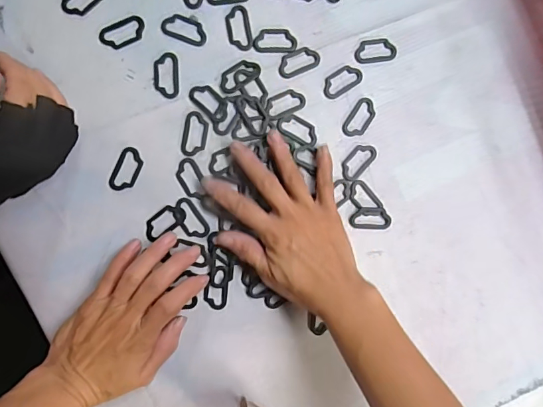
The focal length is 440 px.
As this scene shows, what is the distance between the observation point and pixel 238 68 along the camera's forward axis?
15.53 inches

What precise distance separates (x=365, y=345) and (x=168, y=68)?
0.28 meters

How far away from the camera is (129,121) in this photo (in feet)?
1.25

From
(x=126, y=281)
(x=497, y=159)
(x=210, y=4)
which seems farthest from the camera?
(x=497, y=159)

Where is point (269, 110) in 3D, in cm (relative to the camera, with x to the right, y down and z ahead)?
(-0.2, -8.4, 39.8)

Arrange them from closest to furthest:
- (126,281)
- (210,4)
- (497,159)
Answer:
(126,281) → (210,4) → (497,159)

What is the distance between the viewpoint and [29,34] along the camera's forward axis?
0.37 m

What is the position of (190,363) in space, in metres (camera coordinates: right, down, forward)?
(-0.072, 0.143, 0.396)

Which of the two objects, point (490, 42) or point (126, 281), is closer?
point (126, 281)

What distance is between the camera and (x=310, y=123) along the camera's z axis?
15.90 inches

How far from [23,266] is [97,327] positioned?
85mm

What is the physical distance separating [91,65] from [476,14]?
0.36 meters

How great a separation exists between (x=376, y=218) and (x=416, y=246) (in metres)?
0.05

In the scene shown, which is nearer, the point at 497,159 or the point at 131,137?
the point at 131,137

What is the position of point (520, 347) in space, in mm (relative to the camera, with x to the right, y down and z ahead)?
(249, 144, 445)

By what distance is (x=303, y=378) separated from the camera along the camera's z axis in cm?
41.6

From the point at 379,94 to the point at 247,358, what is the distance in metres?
0.27

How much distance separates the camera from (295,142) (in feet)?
1.32

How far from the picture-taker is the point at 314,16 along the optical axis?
1.322 feet

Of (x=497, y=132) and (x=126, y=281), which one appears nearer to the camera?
(x=126, y=281)

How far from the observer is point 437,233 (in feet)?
1.40

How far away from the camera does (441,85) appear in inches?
16.71

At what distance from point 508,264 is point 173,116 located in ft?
1.16
